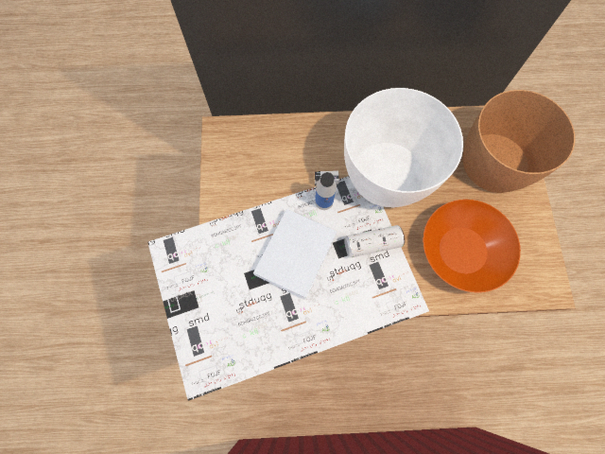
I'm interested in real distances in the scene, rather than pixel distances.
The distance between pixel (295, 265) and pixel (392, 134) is 17 inches.
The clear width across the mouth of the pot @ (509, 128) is 8 inches.
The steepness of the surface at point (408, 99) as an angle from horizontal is 87°.
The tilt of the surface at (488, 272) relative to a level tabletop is 42°.
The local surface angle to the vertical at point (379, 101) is 4°.
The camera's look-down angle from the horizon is 72°.
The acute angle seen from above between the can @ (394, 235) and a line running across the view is 12°.
